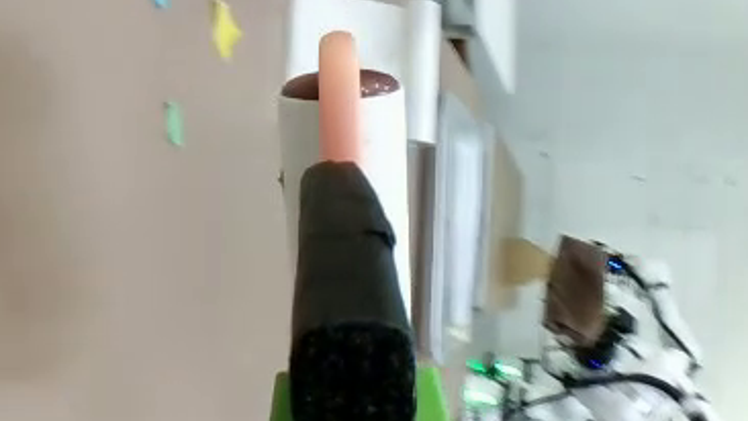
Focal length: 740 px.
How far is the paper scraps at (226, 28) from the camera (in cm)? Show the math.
Real size ~ 3.3 cm
Edges: (226, 3), (226, 58)
Size in the image = 58 - 3 = 55 px
Depth = focal length * real size / size in the image = 740 * 3.3 / 55 = 44.4 cm
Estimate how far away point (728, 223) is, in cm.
369.3
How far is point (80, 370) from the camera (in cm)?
30.9
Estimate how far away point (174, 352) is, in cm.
38.5
